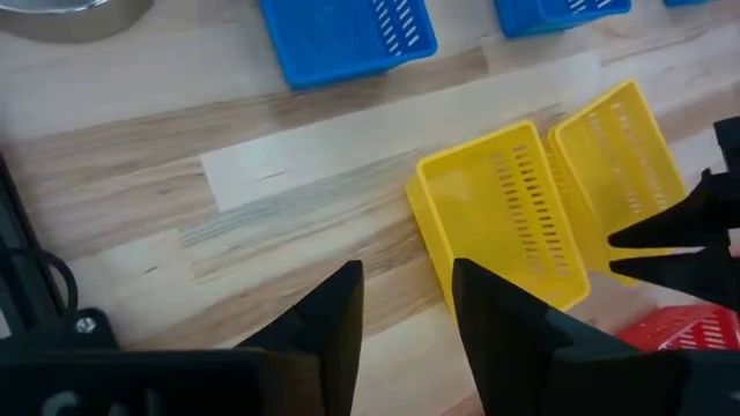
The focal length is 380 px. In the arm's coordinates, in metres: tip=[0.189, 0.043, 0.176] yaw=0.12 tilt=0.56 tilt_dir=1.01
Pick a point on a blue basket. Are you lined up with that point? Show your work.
Blue basket: pixel (342, 39)
Spot straight below the gripper: (296, 255)
Offset right in the image ~ 0.033 m
Offset up in the image ~ 0.172 m
Image right, in the arm's axes = (cos(yaw), sin(yaw)) = (cos(0.12), sin(0.12)) = (0.993, 0.120)
Image up, in the arm's axes = (-sin(yaw), cos(yaw)) = (-0.120, 0.993)
Move = offset right * image right + offset up * image up = 0.033 * (0.993, 0.120) + 0.172 * (-0.120, 0.993) = (0.012, 0.175) m
Goal = tip + move = (0.189, 0.043) + (0.012, 0.175) = (0.201, 0.218) m
Length of the move = sqrt(0.012**2 + 0.175**2) = 0.175 m
Lined up (within 0.02 m)? 0.175 >= 0.02, so no
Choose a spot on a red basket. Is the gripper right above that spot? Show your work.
Red basket: pixel (697, 327)
Spot straight below the gripper: (296, 255)
Offset right in the image ~ 0.406 m
Offset up in the image ~ -0.080 m
Image right, in the arm's axes = (cos(yaw), sin(yaw)) = (cos(0.12), sin(0.12)) = (0.993, 0.120)
Image up, in the arm's axes = (-sin(yaw), cos(yaw)) = (-0.120, 0.993)
Move = offset right * image right + offset up * image up = 0.406 * (0.993, 0.120) + (-0.080) * (-0.120, 0.993) = (0.413, -0.031) m
Goal = tip + move = (0.189, 0.043) + (0.413, -0.031) = (0.602, 0.012) m
Length of the move = sqrt(0.413**2 + (-0.031)**2) = 0.414 m
Lined up (within 0.02 m)? 0.414 >= 0.02, so no
